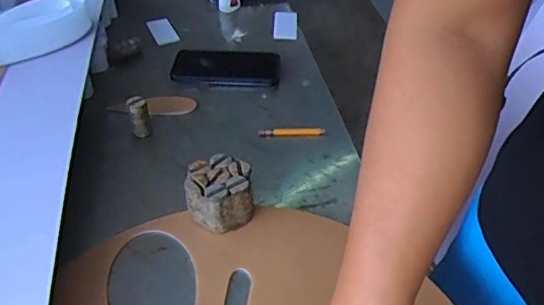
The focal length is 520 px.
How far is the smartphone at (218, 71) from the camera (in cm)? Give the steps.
Edge pixels: (171, 66), (279, 70)
Real span across the line of sight: about 16.7 cm
Span in the image = sqrt((279 - 171)^2 + (70 - 66)^2) = 108 px
Depth = focal length * real span / span in the image = 520 * 16.7 / 108 = 80.4 cm
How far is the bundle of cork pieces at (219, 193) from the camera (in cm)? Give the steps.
Edge pixels: (219, 153), (219, 233)
Real span across the line of sight: about 8.9 cm
Span in the image = 233 - 153 = 80 px
Depth = focal length * real span / span in the image = 520 * 8.9 / 80 = 57.9 cm
